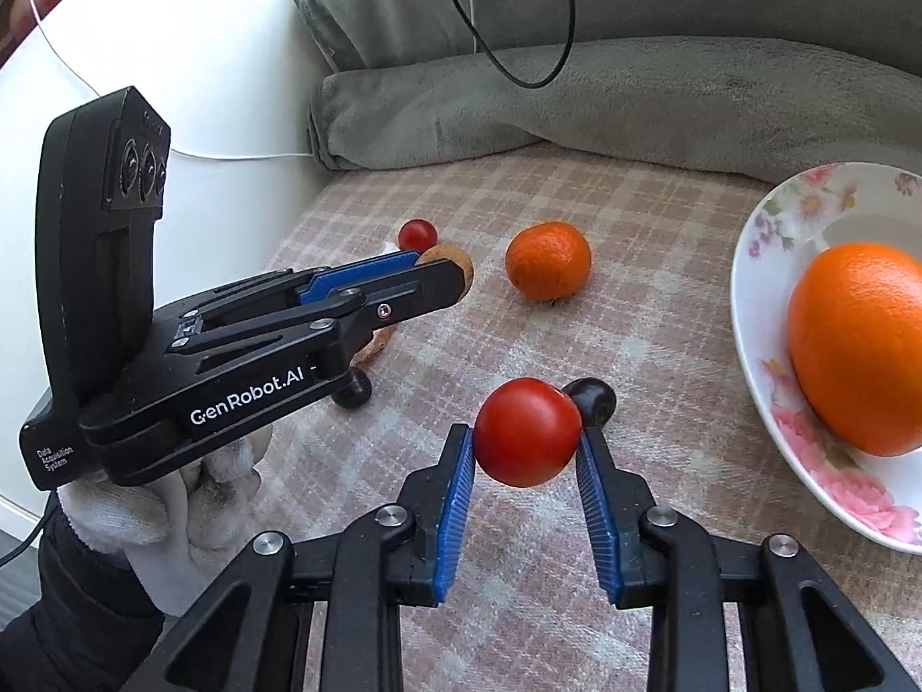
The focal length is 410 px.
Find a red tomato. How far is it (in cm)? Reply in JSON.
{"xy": [527, 431], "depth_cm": 10.8}
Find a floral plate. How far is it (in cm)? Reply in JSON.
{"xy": [820, 206], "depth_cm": 14.9}
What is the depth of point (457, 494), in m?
0.091
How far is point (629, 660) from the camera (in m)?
0.109
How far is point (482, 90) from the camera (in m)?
0.260
